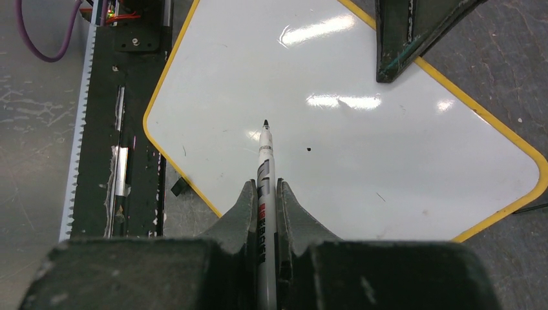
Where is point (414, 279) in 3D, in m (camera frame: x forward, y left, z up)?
(0.031, -0.016, -0.014)

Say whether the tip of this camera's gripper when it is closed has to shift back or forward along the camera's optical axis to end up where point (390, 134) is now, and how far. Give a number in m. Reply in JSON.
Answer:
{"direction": "forward", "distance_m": 0.087}

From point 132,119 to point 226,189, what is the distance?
0.649ft

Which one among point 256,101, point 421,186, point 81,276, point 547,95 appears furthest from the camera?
point 547,95

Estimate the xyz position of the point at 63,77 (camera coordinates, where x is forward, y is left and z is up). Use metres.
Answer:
(0.425, 0.322, 0.120)

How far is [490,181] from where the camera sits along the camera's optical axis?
0.707 ft

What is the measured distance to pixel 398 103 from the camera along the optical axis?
228mm

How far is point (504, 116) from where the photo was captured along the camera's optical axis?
0.44m

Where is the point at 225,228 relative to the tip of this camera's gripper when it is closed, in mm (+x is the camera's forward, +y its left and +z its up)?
(-67, 12, -5)

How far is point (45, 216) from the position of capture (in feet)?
1.23

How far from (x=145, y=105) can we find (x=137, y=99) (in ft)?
0.05

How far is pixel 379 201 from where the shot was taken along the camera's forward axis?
25.8 cm

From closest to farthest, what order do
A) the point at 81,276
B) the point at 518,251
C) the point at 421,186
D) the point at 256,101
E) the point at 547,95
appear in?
1. the point at 81,276
2. the point at 421,186
3. the point at 256,101
4. the point at 518,251
5. the point at 547,95

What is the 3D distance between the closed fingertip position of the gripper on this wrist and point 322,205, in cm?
14.4

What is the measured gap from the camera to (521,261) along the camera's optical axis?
0.38 m

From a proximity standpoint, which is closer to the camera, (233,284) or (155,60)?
(233,284)

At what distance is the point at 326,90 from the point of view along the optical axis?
0.25 meters

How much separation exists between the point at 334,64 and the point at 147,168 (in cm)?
29.6

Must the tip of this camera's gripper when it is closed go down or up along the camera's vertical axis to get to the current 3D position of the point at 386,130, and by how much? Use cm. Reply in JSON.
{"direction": "up", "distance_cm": 3.8}

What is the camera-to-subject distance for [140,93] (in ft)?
1.40

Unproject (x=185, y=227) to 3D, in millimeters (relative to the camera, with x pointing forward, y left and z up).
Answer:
(380, 118, -97)

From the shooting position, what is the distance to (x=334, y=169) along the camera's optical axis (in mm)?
265

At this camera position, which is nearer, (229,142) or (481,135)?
(481,135)

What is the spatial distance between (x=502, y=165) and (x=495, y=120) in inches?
1.36

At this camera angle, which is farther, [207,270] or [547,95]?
[547,95]

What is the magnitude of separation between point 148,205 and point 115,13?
0.32 m

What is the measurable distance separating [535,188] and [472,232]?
55 millimetres
